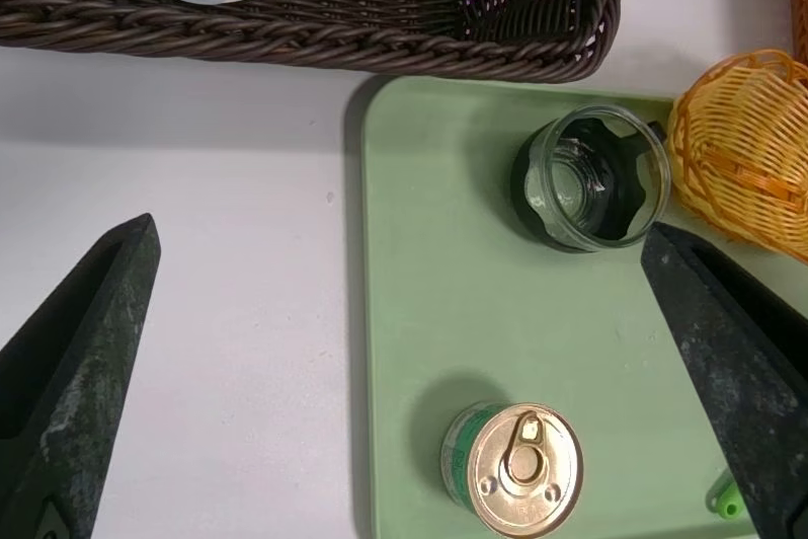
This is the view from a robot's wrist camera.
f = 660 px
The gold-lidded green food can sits 0.32 m from the camera.
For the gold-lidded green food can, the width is 0.07 m.
